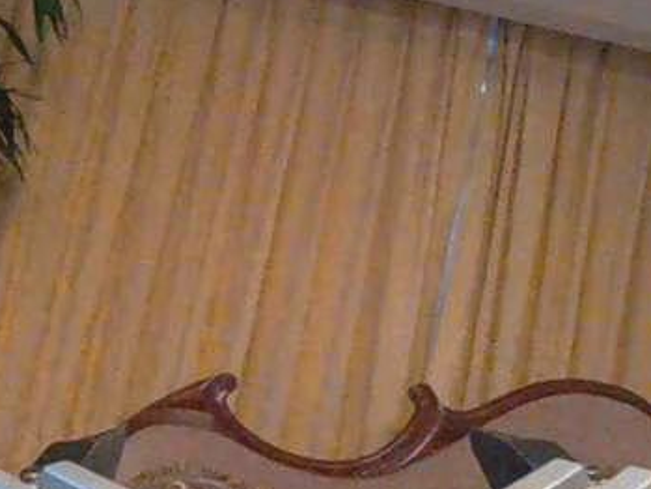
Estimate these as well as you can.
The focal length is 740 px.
1. Give the depth of the surface at (200, 43) relative to the camera. Answer in meters. Just the number.
2.62
2. Guess how far the surface at (260, 280) is from the lens. Answer in meters. Just the number.
2.56
3. The surface at (642, 426) further away than the surface at (310, 321)?
nope
4. Camera distance of the surface at (510, 245), in meters? Just the number.
2.72
5. Can you tell how far the surface at (400, 279) is from the camera, in meters? Just the number.
2.61
6. Give the depth of the surface at (237, 239) relative to the camera. Answer in meters. Just the number.
2.56
7. In three-dimensional space, how far apart are the surface at (400, 279) and the surface at (200, 43), in meters? Just the number.
1.10
